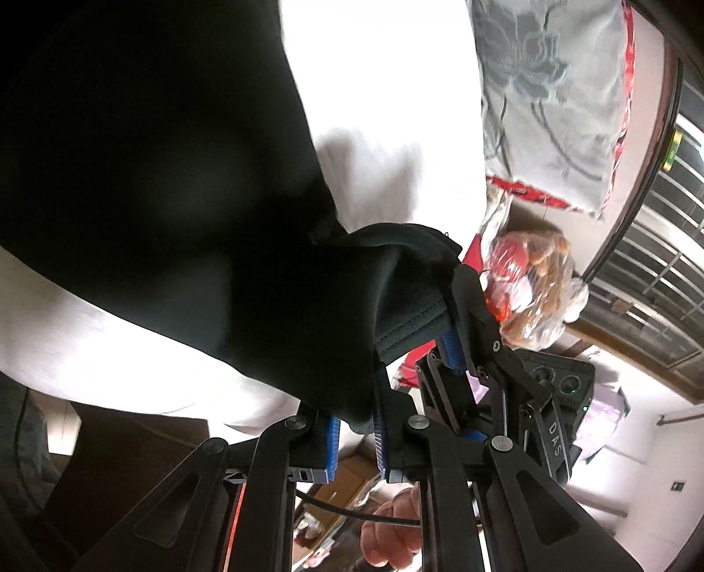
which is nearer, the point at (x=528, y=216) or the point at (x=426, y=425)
the point at (x=426, y=425)
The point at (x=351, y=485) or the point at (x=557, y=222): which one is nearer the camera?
the point at (x=557, y=222)
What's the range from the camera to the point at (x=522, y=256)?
roughly 81.2 cm
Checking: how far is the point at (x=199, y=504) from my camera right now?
roughly 4.4 cm
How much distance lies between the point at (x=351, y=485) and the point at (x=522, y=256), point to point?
roughly 269.9 cm
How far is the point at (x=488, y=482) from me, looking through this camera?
roughly 5.9 cm
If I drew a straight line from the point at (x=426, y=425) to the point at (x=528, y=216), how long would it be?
roughly 106.2 cm
